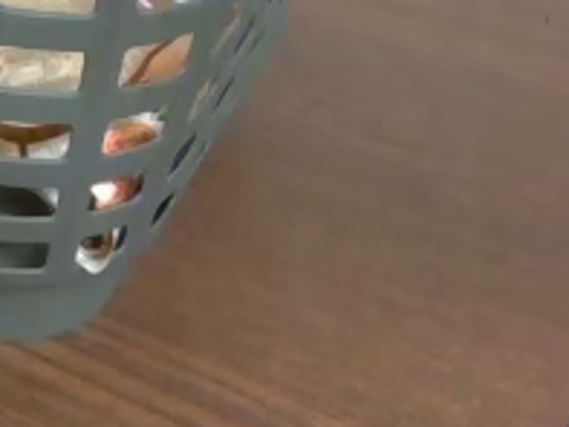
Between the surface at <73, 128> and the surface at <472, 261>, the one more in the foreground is the surface at <73, 128>.
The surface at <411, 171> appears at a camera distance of 17in.
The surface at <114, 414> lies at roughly 12in from the camera.
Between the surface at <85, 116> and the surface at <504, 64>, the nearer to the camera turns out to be the surface at <85, 116>.
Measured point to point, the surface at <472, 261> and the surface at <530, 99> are 5in apart.
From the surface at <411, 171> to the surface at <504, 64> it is 5in.
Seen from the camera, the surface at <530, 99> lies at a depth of 19in.
